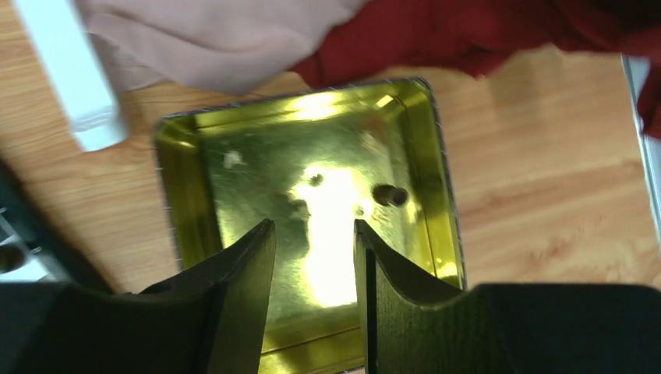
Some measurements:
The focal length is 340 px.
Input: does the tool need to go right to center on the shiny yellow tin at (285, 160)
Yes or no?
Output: no
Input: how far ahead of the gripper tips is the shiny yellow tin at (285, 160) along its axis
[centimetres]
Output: About 9.0 cm along the axis.
